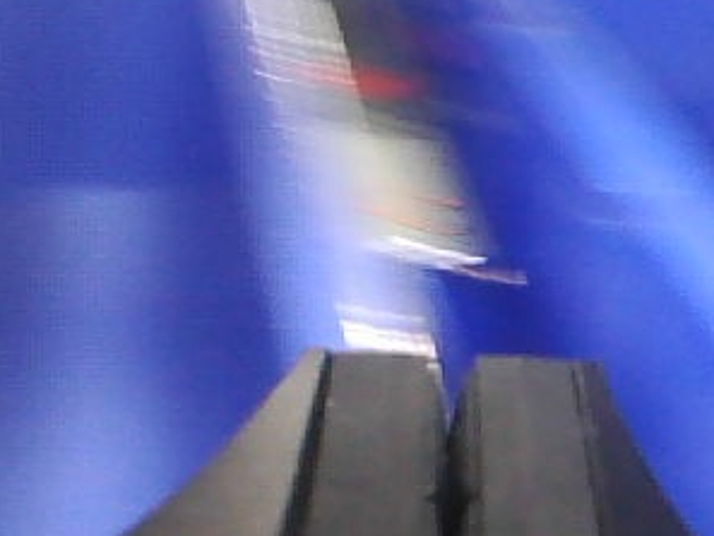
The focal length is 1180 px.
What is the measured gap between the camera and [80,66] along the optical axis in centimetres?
58.2

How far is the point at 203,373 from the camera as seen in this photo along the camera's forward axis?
1.814 ft

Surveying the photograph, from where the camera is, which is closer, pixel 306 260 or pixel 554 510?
pixel 554 510

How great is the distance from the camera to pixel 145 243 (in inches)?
22.69

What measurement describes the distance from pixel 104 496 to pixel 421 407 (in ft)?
1.230

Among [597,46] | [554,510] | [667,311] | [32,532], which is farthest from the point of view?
[597,46]

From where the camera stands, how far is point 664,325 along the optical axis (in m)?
0.336

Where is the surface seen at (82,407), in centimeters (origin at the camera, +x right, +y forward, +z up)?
(-11.5, 51.3, -5.8)

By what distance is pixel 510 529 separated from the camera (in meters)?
0.093

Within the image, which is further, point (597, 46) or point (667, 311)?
point (597, 46)

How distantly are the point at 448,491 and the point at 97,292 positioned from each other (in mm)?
502

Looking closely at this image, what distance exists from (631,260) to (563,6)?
0.815 feet

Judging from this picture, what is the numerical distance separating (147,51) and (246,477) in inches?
19.89

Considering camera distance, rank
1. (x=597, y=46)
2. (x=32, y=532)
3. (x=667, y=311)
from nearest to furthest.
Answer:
(x=667, y=311), (x=32, y=532), (x=597, y=46)

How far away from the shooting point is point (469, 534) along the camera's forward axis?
0.309 ft

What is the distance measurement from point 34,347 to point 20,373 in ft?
0.071

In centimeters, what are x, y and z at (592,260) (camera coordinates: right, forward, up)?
(8.0, 39.9, 0.2)

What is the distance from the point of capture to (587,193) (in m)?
0.389

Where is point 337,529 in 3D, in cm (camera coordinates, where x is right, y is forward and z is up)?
(-0.1, 9.5, -2.0)

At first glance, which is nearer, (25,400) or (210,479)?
(210,479)

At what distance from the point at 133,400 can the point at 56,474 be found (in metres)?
0.062

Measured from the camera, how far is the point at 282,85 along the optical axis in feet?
1.646

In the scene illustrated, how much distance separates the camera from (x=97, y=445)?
0.491 meters
